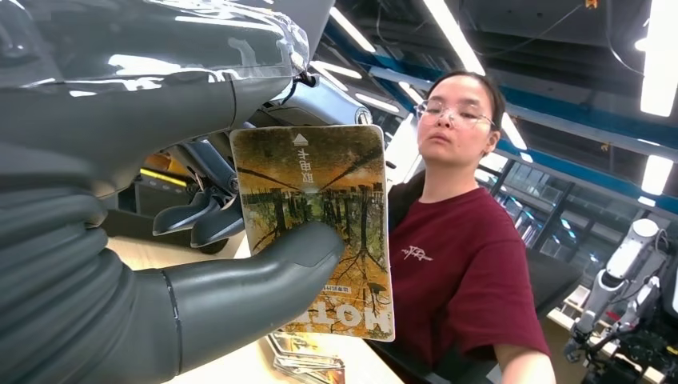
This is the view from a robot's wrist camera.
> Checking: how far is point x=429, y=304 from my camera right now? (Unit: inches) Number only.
26.5
